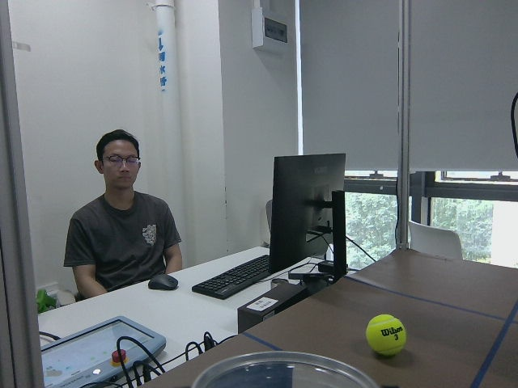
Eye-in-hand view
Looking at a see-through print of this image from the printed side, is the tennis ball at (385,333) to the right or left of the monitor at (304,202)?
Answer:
right
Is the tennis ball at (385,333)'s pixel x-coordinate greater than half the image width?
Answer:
yes
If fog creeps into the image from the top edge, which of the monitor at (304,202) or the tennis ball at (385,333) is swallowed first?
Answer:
the monitor
